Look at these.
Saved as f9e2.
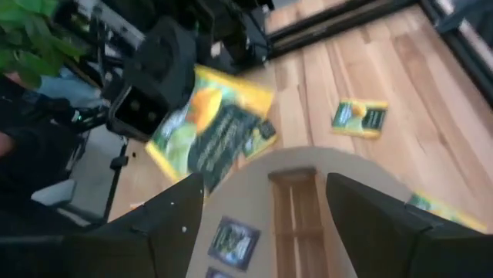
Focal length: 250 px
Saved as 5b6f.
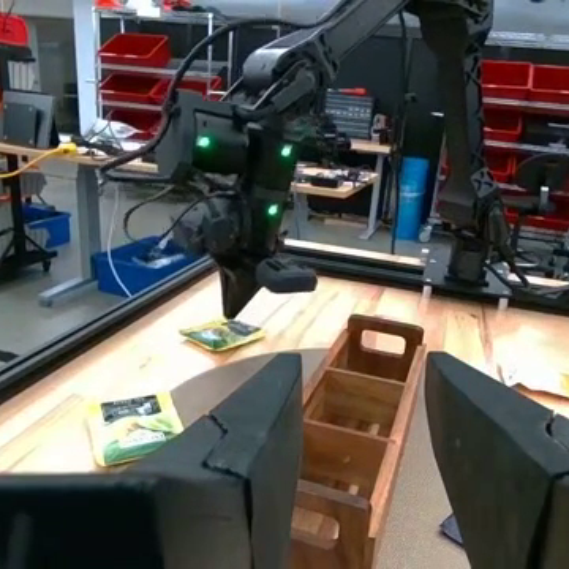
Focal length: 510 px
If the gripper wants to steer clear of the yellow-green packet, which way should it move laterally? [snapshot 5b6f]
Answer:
right
